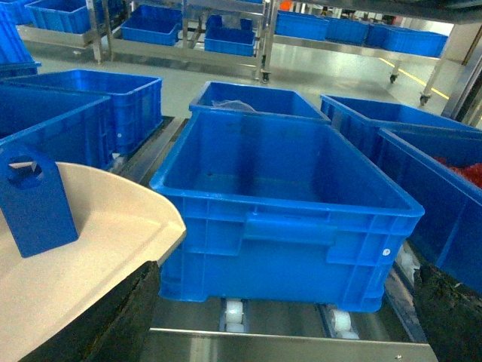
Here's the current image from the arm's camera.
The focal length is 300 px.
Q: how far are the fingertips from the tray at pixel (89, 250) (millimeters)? 236
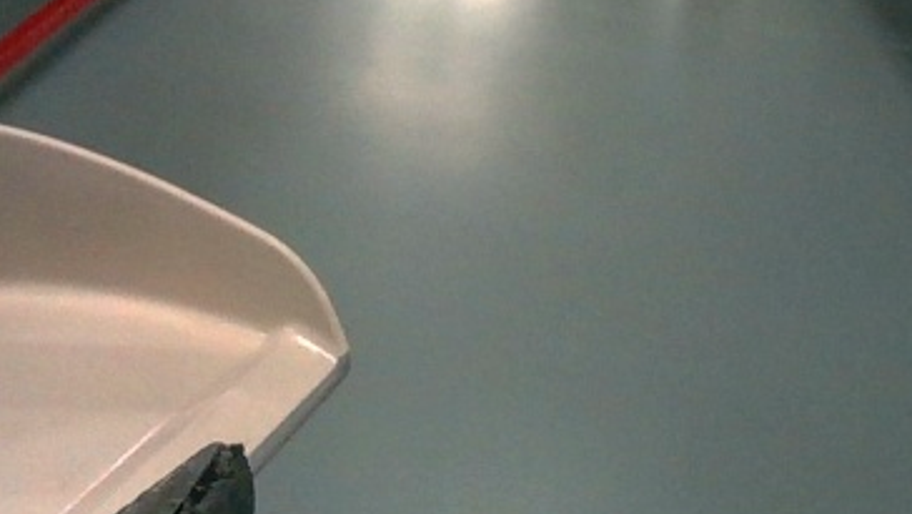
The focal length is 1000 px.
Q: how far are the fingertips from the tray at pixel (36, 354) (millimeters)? 249
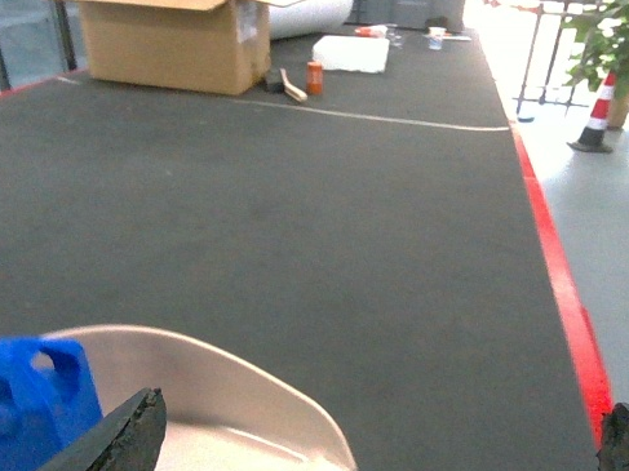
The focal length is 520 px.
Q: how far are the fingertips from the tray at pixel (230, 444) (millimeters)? 199
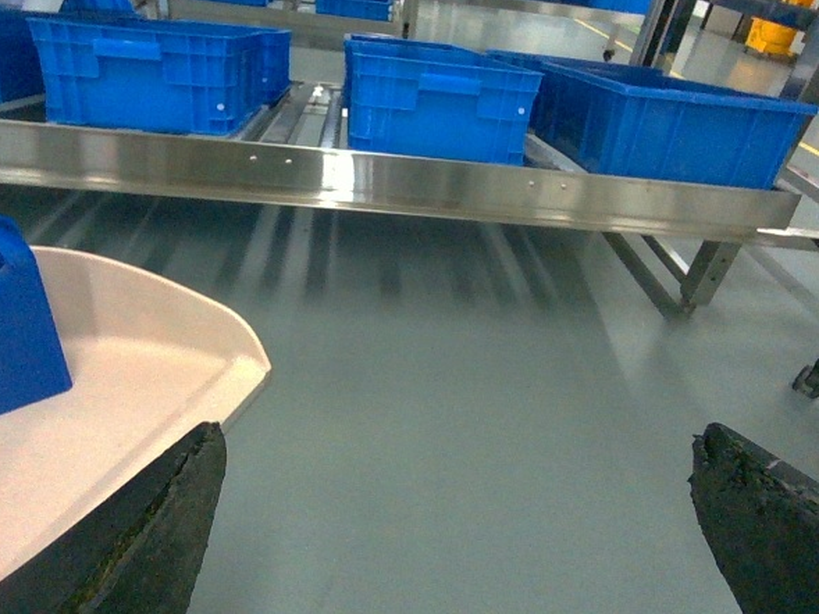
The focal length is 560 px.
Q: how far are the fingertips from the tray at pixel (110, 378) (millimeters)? 239
